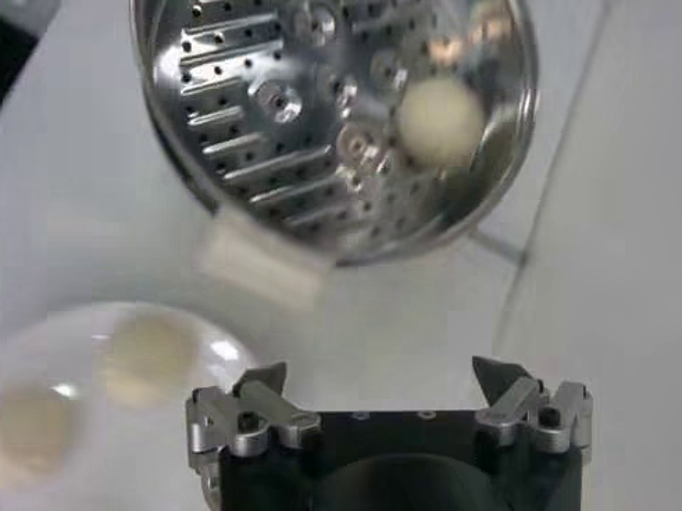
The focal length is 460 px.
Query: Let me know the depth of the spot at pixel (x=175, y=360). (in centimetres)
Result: About 46.3cm from the camera.
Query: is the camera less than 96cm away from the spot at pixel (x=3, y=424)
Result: yes
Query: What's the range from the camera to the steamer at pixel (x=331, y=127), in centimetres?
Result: About 38.2cm from the camera.
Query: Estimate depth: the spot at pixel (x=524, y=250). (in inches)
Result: Looks like 23.5in.
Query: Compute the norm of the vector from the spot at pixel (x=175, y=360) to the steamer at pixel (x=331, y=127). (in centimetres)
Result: Approximately 27.6cm.
